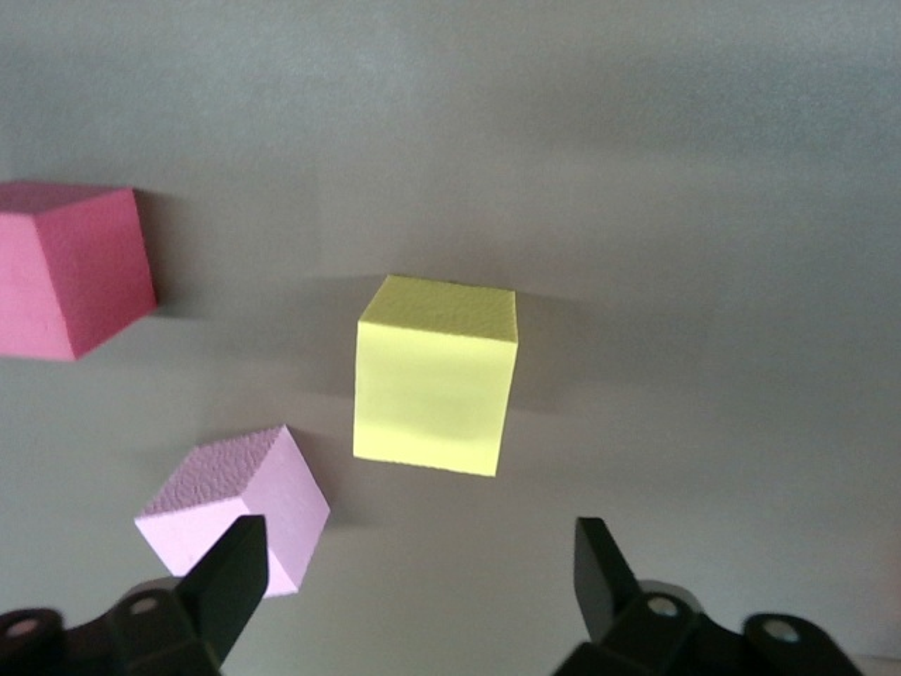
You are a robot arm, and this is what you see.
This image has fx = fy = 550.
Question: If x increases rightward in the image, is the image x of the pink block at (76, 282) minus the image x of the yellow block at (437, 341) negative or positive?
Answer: Negative.

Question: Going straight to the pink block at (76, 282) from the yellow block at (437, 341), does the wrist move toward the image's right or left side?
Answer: Left.

